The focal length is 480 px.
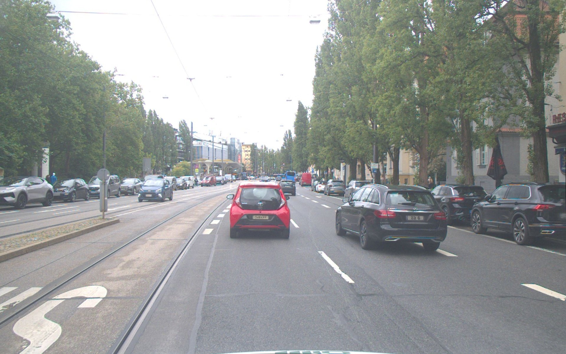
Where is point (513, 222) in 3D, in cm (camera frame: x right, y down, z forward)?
(626, 128, 1316)

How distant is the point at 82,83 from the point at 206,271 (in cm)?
4898

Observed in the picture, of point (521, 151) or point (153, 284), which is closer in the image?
point (153, 284)

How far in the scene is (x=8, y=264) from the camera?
8.36 m

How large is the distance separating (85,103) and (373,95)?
3215cm

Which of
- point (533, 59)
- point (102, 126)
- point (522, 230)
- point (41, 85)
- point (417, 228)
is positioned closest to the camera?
point (417, 228)

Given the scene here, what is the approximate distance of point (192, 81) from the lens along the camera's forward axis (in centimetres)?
2035

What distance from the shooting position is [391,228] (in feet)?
32.2

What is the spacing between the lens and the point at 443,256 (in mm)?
10076

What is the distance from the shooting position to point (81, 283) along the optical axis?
6985mm

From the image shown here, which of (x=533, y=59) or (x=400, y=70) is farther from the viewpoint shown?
(x=400, y=70)

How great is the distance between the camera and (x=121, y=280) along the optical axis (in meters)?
7.20

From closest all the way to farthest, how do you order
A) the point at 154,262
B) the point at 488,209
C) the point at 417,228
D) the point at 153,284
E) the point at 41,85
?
1. the point at 153,284
2. the point at 154,262
3. the point at 417,228
4. the point at 488,209
5. the point at 41,85

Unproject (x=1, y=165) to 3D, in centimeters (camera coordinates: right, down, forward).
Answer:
(-2238, -67, 3729)

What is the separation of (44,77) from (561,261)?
44.8m

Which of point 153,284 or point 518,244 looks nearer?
point 153,284

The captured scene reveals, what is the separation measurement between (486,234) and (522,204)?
2.53 metres

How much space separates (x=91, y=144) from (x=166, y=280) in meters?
54.2

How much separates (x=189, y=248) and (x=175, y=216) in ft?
29.8

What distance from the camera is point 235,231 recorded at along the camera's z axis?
12057mm

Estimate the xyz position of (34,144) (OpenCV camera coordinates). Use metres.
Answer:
(-21.54, -2.36, 40.53)

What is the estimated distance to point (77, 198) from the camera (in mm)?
33022

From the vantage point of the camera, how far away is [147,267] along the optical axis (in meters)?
8.31
